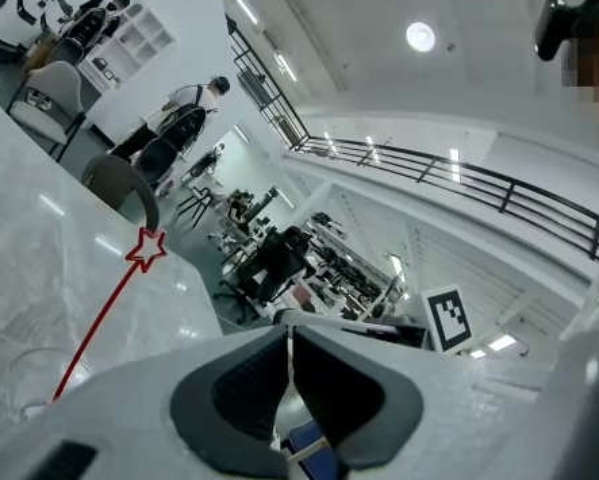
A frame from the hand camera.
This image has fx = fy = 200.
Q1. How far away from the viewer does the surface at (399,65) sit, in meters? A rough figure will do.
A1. About 3.69 meters

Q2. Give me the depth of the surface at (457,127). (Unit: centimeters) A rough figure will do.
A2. About 337 centimeters

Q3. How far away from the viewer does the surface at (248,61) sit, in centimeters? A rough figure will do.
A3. About 405 centimeters

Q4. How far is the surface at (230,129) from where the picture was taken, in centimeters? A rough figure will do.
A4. About 335 centimeters

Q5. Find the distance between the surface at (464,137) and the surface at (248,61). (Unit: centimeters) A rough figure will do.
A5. About 549 centimeters

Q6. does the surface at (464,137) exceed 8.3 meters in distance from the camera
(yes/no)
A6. No

